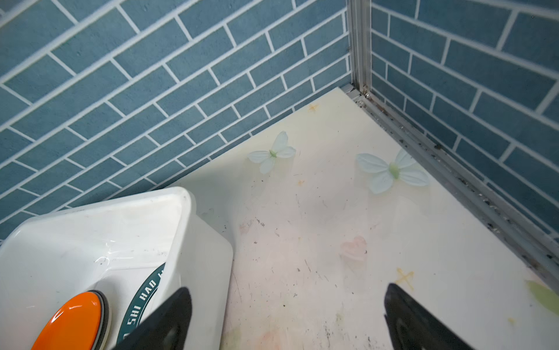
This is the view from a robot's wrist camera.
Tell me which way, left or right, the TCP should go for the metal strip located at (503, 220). Confirmed: right.
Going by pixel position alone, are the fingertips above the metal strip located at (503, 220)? No.
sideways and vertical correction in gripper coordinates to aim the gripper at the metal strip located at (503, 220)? It's 0.320 meters to the right and 0.084 meters down in the gripper's frame.
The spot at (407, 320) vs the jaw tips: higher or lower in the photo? In the photo, the spot at (407, 320) appears lower than the jaw tips.
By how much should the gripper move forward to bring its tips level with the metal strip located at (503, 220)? Approximately 0.166 meters.
